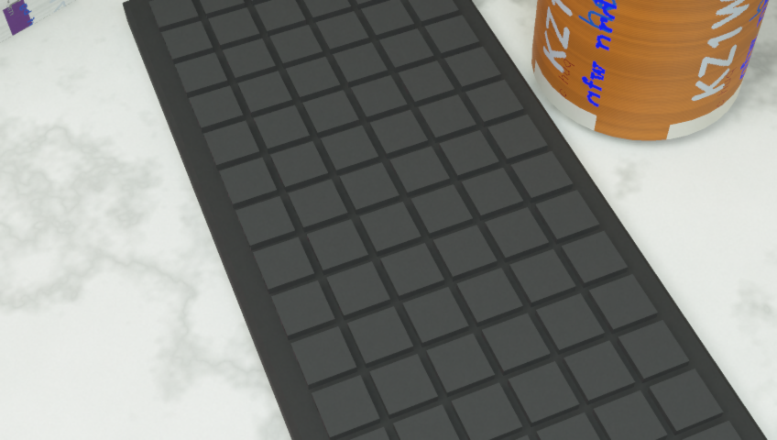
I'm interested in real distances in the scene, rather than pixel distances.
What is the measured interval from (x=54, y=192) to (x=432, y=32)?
154 mm

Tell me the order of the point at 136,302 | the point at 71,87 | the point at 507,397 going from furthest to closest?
the point at 71,87 > the point at 136,302 > the point at 507,397

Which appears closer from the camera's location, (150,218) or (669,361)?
(669,361)

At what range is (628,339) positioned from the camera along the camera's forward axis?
1.159 ft

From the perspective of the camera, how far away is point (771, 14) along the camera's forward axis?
464 millimetres

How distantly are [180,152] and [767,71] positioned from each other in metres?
0.229

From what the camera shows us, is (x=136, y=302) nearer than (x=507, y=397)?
No

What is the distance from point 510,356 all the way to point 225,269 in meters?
0.103

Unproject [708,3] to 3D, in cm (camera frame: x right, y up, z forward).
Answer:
(10.3, 7.0, 36.4)

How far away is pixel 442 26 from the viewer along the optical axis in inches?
17.29

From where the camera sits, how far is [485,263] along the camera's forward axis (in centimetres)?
37.2

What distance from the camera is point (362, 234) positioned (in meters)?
0.384

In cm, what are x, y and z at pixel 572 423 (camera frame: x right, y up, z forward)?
(5.5, -6.0, 33.6)

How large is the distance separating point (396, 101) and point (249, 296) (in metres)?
0.096

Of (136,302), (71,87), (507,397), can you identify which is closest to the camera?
(507,397)

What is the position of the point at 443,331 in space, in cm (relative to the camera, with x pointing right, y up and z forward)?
(1.7, -3.5, 35.7)

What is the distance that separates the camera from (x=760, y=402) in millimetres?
358

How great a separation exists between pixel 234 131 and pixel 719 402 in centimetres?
19.0

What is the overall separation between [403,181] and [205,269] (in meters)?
0.075

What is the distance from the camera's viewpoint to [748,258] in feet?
1.283

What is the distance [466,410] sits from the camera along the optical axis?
340 millimetres

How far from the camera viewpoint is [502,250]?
375 millimetres

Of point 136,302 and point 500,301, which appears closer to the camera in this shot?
point 500,301
